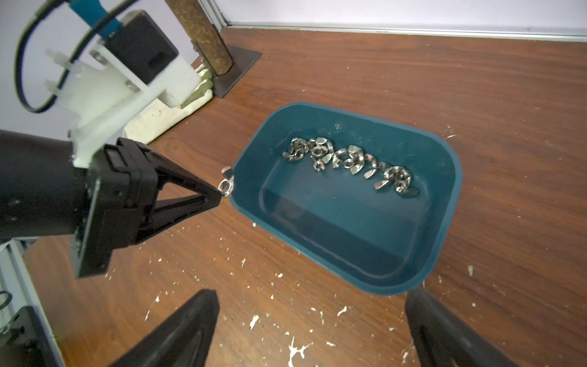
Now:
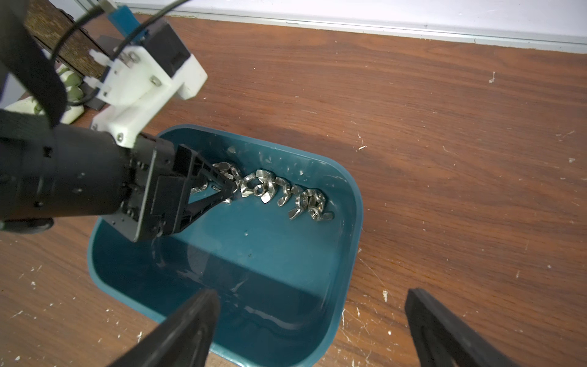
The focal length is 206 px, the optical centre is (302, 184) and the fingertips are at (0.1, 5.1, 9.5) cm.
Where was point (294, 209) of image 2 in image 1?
[381, 181]
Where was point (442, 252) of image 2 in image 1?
[541, 240]
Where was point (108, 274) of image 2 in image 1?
[239, 201]
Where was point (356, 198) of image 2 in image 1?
[456, 170]
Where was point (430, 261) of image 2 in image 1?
[525, 246]
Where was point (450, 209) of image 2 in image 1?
[552, 201]
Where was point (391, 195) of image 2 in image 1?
[481, 181]
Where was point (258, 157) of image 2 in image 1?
[352, 135]
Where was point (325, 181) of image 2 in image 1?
[413, 160]
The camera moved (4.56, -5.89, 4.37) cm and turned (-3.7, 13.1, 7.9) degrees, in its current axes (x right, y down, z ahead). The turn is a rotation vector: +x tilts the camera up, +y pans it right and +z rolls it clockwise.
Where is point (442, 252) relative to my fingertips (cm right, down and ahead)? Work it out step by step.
Same point in image 1: (541, 240)
Lens distortion: small
Without the rotation = (541, 240) rotated by (3.7, -13.1, -7.9) degrees = (454, 193)
Disparity in y = 193 − 252 = -59 px
Pixels from centre = 193 − 184 = 9 px
Depth = (focal length × move down − pixels from centre × move ahead) / disparity = (206 × (-5.89) − 9 × 4.37) / (-59) = (-1213.34 − 39.33) / (-59) = -1252.67 / (-59) = 21.2 cm
Right of the camera ≈ 14.4 cm
Down from the camera ≈ 6.5 cm
From the fingertips = (right, down, depth) − fingertips = (14.4, 6.5, 21.2) − (0.1, 5.1, 9.5) = (14.3, 1.4, 11.7) cm
Between the fingers? no
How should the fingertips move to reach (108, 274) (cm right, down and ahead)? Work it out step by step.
Same point in image 1: (239, 201)
Lens distortion: small
Without the rotation = (239, 201) rotated by (3.7, -13.1, -7.9) degrees = (186, 201)
Disparity in x = 186 − 108 = 78 px
Pixels from centre = 186 − 302 = -116 px
Depth = (focal length × move right − pixels from centre × move ahead) / disparity = (206 × 4.56 − (-116) × 4.37) / 78 = (939.36 − (-506.92)) / 78 = 1446.28 / 78 = 18.5 cm
Right of the camera ≈ -17.6 cm
Down from the camera ≈ 7.6 cm
From the fingertips = (right, down, depth) − fingertips = (-17.6, 7.6, 18.5) − (0.1, 5.1, 9.5) = (-17.7, 2.5, 9.0) cm
Between the fingers? no
